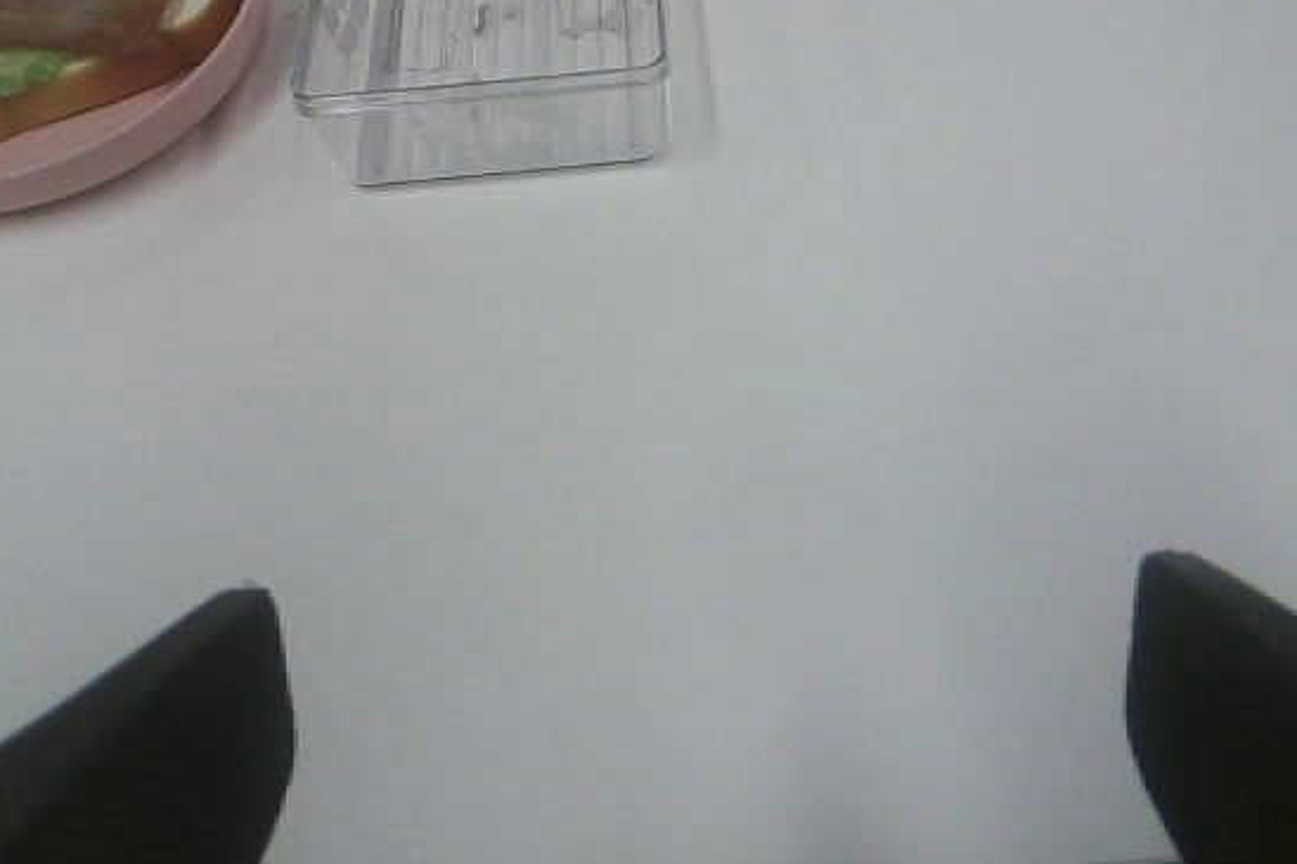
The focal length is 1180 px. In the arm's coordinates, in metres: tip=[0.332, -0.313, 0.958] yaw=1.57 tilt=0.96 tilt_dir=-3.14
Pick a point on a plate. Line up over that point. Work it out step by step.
Plate: pixel (67, 157)
Going straight down, the gripper lands: below the image
Error right in the image ≈ -0.219 m
Error up in the image ≈ 0.258 m
Image right, in the arm's axes = (cos(yaw), sin(yaw)) = (cos(1.57), sin(1.57)) = (0.001, 1.000)
Image up, in the arm's axes = (-sin(yaw), cos(yaw)) = (-1.000, 0.001)
Move = error right * image right + error up * image up = -0.219 * (0.001, 1.000) + 0.258 * (-1.000, 0.001) = (-0.258, -0.219) m
Target = tip + move = (0.332, -0.313) + (-0.258, -0.219) = (0.074, -0.532) m
Length of the move = sqrt((-0.258)^2 + (-0.219)^2) = 0.338 m
Lined up to begin with (within 0.02 m)? 0.338 >= 0.02, so no
